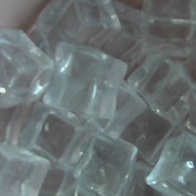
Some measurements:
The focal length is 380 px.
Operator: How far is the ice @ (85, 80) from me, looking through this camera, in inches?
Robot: 5.8 in
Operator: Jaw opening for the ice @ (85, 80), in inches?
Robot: 1.0 in
